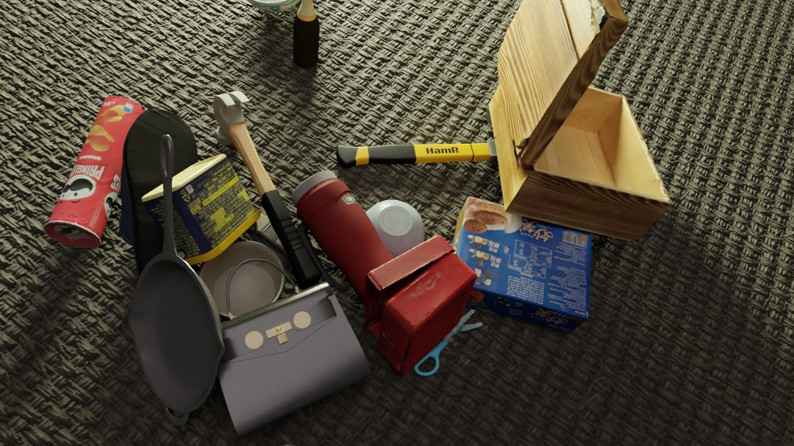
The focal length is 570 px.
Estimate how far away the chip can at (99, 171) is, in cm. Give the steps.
Edges: (134, 101), (65, 245)
Real size across the line of sight ≈ 23.6 cm
Apparent size = √((134 − 65)² + (245 − 101)²) = 160 px
Depth = focal length × real size / apparent size = 570 × 23.6 / 160 = 84.1 cm
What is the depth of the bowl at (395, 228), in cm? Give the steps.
Edges: (385, 200), (412, 248)
Real size across the line of sight ≈ 8.6 cm
Apparent size = √((412 − 385)² + (248 − 200)²) = 55 px
Depth = focal length × real size / apparent size = 570 × 8.6 / 55 = 89.1 cm
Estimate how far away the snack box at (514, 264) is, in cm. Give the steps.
Edges: (453, 247), (589, 284)
Real size across the line of sight ≈ 21.6 cm
Apparent size = √((589 − 453)² + (284 − 247)²) = 141 px
Depth = focal length × real size / apparent size = 570 × 21.6 / 141 = 87.3 cm
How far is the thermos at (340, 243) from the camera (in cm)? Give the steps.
Edges: (291, 193), (366, 295)
Real size across the line of sight ≈ 18.5 cm
Apparent size = √((366 − 291)² + (295 − 193)²) = 127 px
Depth = focal length × real size / apparent size = 570 × 18.5 / 127 = 83.0 cm
